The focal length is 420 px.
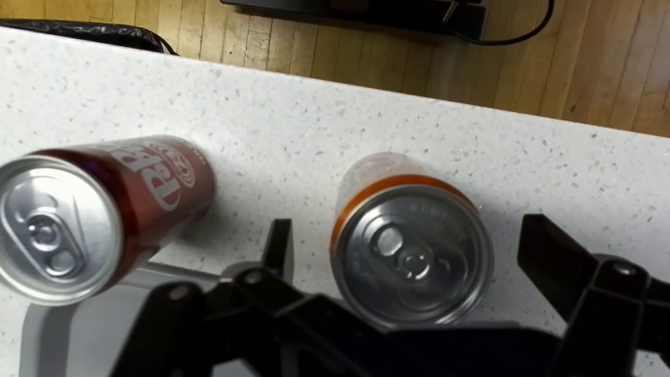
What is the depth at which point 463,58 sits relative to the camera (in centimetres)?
107.1

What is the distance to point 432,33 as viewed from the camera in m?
1.07

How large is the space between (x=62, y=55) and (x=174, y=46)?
3.158 feet

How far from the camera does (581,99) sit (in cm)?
106.6

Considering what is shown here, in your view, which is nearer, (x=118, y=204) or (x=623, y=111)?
(x=118, y=204)

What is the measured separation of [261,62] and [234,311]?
3.536 feet

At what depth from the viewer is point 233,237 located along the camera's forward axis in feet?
0.84

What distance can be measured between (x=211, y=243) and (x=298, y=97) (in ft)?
0.34

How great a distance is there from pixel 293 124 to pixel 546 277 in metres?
0.15

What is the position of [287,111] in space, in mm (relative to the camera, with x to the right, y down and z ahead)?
(-27, -44, 243)

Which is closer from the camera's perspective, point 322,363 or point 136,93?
point 322,363

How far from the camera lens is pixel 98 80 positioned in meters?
0.24

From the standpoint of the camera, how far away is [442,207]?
5.60 inches

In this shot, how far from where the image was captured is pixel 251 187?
9.86 inches

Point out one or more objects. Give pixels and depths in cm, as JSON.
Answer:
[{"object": "tray", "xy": [89, 335], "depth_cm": 26.6}, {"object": "orange can", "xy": [413, 254], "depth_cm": 14.4}]

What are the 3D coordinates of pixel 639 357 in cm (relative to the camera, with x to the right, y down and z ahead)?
(18.3, 10.2, 25.9)

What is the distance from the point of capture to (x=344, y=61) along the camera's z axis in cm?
109.7

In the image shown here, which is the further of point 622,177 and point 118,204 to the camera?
point 622,177
